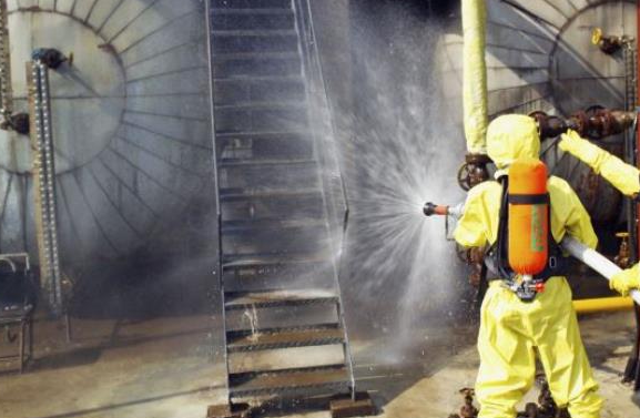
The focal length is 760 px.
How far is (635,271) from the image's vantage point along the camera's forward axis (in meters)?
4.00

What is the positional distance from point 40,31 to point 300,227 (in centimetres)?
333

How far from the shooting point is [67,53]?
7.65 metres

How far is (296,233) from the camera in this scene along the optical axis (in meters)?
7.01

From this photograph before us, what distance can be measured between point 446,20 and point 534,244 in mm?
5556

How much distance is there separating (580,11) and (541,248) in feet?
16.1

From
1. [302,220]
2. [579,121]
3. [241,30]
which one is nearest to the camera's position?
[579,121]

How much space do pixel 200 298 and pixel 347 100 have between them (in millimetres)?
2899

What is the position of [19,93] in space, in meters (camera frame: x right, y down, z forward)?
(-3.01, -1.16, 7.75)

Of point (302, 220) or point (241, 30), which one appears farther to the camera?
point (241, 30)

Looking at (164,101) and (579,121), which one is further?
(164,101)

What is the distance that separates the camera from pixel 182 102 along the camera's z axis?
25.9ft

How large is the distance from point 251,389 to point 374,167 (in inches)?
148

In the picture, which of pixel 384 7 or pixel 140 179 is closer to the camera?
pixel 140 179

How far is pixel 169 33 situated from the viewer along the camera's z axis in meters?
7.89

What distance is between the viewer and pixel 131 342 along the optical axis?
25.2 feet

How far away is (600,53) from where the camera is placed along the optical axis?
816cm

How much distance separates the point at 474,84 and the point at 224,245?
2.72 meters

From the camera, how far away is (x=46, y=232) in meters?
7.60

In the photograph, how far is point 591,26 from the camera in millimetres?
8151

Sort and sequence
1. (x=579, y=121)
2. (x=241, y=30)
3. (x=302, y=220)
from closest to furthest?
(x=579, y=121)
(x=302, y=220)
(x=241, y=30)

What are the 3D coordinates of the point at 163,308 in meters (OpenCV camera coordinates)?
(-1.75, 1.12, 8.70)

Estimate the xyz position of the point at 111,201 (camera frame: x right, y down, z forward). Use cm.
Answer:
(-214, -8, 795)
